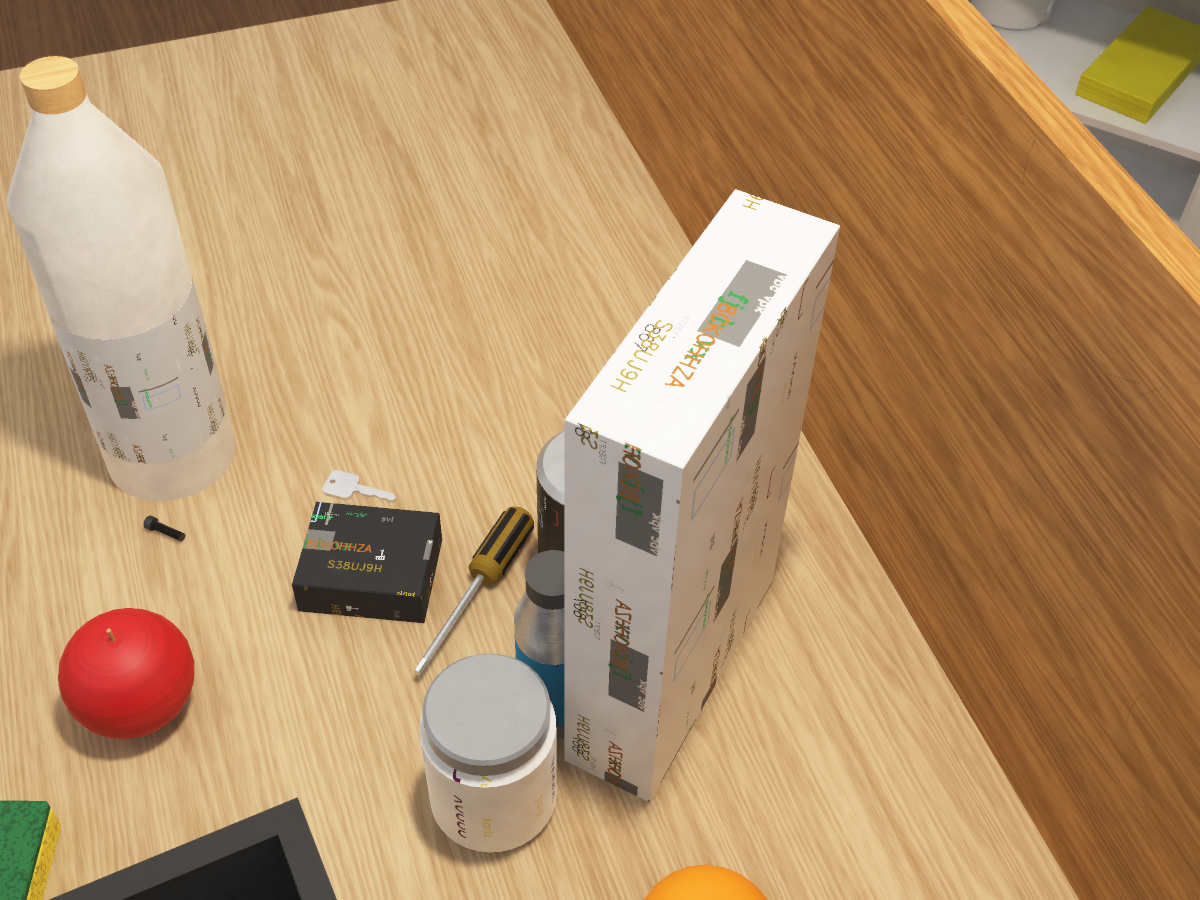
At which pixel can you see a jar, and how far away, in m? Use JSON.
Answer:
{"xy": [489, 752], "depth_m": 0.735}

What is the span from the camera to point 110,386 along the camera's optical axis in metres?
0.882

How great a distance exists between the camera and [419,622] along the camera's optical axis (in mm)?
908

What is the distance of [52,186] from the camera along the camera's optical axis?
781 millimetres

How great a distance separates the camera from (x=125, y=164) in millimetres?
796

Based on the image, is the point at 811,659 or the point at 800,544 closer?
the point at 811,659

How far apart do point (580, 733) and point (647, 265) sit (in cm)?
44.4

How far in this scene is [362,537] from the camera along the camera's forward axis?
2.998 feet

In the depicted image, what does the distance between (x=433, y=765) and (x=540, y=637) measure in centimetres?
8.9

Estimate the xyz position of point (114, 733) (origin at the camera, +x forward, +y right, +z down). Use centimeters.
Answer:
(81.9, -27.8, 16.2)

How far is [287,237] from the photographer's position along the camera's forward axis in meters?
1.144

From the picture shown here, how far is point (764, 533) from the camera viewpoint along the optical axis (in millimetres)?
837

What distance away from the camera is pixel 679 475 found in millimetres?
604

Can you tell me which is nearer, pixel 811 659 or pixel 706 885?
pixel 706 885

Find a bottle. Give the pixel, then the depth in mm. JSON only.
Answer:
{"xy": [118, 291], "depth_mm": 826}

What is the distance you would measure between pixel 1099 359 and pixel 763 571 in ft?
0.950

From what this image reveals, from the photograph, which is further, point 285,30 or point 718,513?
point 285,30

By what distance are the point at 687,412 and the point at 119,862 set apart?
435mm

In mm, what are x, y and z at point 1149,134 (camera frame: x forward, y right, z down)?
(1432, 549, -315)
